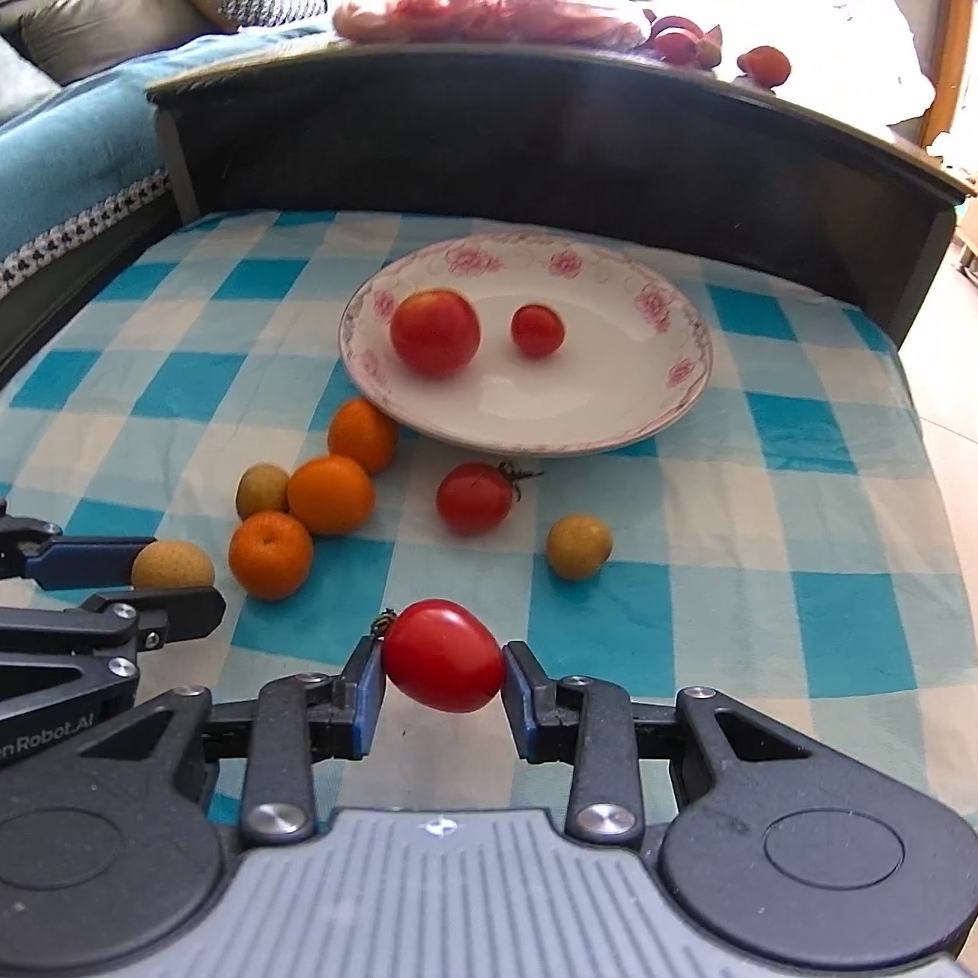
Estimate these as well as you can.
Q1. between the orange @ x=269, y=545 and the red tomato @ x=441, y=657 which is further from camera
A1. The orange

Q2. To grasp the orange @ x=269, y=545, what opening width is needed, in inches?
A2. 1.3 in

Q3. Not the length, the width: how wide is the red tomato @ x=441, y=657, in inches?
A3. 1.2 in

Q4. Between the red tomato @ x=441, y=657 and the flowered white plate @ x=629, y=368, how far is it, in inches?
A4. 8.0 in

